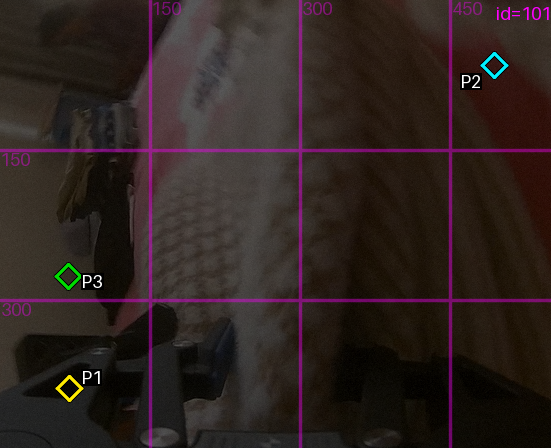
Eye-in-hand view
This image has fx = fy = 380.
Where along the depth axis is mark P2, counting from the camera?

0.6 ft

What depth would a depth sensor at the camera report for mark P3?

4.7 ft

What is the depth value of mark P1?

0.2 ft

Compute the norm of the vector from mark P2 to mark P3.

5.4 ft

